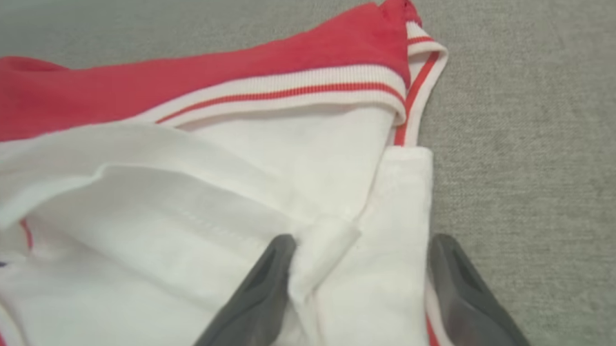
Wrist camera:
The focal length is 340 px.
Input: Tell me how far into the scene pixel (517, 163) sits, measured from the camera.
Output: Somewhere near 10.0 cm.
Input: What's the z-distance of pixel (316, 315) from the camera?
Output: Its depth is about 8.4 cm.
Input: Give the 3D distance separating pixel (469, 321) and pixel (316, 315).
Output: Approximately 3.7 cm.
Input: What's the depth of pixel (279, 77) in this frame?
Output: I'd say 12.5 cm.
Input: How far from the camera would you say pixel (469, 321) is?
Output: Roughly 6.8 cm.
